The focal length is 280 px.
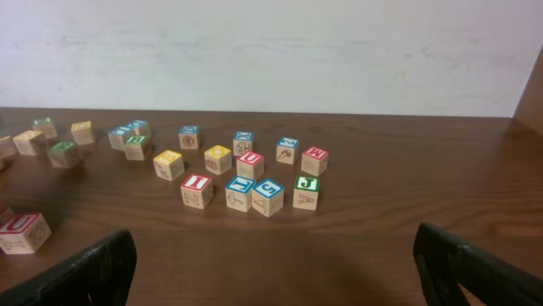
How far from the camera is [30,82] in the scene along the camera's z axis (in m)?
0.592

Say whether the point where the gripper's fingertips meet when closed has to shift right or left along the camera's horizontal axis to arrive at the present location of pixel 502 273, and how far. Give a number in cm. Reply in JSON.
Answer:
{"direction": "right", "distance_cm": 5.4}

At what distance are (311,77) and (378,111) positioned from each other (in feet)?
0.576

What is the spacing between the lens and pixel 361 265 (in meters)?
0.280

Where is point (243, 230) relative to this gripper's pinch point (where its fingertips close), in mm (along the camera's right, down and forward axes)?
(-30, 56, 224)

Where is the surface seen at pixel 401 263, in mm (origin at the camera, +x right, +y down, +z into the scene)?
(137, 115, 283)

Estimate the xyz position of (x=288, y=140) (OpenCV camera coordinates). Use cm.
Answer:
(3.0, -1.8, 44.0)

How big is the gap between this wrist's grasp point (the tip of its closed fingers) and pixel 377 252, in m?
0.242

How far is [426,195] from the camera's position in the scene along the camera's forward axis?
377 mm

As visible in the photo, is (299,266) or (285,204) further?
(285,204)

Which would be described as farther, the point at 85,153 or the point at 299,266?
the point at 85,153

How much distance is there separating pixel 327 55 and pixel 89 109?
0.541 meters

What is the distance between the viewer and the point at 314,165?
0.405 meters

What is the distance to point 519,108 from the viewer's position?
0.606m

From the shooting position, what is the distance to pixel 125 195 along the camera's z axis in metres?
0.369

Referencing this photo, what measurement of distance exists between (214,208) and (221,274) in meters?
0.096

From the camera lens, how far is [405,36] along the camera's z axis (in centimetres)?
54.4

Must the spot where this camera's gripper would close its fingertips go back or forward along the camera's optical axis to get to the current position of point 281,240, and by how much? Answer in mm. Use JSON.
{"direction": "forward", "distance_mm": 212}

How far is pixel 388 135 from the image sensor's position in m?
0.529

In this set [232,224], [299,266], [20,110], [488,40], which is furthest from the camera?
[20,110]

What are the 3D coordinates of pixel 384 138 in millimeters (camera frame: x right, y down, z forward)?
(220, -26, 521)

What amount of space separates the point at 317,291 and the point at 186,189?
0.618 feet

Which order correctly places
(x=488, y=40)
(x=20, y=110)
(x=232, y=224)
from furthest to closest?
(x=20, y=110) → (x=488, y=40) → (x=232, y=224)

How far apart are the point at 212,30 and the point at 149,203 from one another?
35.9cm

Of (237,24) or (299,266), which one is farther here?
(237,24)

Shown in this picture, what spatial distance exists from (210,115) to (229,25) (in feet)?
0.606

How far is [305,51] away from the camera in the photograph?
55.8cm
